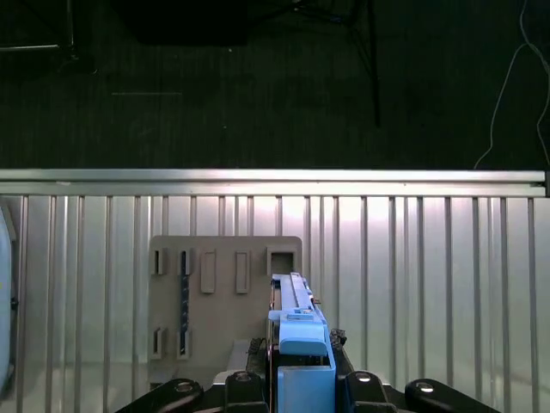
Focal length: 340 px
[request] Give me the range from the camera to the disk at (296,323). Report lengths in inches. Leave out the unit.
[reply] 5.6
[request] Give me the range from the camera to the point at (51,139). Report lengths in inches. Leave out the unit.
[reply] 50.3
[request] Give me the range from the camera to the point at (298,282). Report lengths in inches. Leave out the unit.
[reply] 9.2
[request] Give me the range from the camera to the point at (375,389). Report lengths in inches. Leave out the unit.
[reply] 4.2
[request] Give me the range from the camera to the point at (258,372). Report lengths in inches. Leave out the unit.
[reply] 4.9
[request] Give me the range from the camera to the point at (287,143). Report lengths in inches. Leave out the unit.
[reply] 50.5
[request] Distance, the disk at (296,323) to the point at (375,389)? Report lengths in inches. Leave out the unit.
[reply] 1.7
